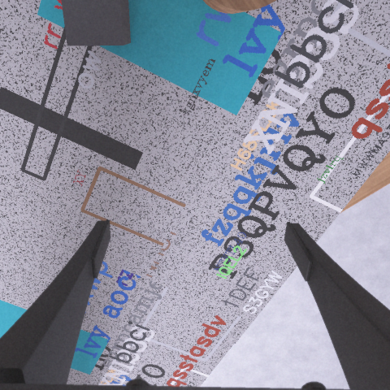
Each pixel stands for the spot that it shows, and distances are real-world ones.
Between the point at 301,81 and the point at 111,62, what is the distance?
11.9cm

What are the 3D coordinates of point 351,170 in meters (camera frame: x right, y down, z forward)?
(0.108, -0.017, 0.252)

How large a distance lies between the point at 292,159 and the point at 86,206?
15.3 centimetres

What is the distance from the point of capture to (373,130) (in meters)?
0.240

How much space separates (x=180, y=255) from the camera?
28.2cm

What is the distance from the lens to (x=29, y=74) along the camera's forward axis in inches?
8.63

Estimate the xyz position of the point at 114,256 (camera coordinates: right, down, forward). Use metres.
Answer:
(-0.065, 0.050, 0.282)

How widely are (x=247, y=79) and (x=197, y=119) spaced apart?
40 millimetres

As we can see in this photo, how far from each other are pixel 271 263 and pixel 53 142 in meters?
0.189

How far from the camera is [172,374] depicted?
34.3 cm

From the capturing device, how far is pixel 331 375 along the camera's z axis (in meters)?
1.748

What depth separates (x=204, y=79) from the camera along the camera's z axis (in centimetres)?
22.3

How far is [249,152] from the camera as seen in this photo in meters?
0.245

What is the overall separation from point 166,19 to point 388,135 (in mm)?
162

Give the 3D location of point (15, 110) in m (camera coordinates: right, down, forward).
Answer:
(-0.120, -0.056, 0.229)

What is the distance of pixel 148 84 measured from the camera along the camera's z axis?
22.4 cm

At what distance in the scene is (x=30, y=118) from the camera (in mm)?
232
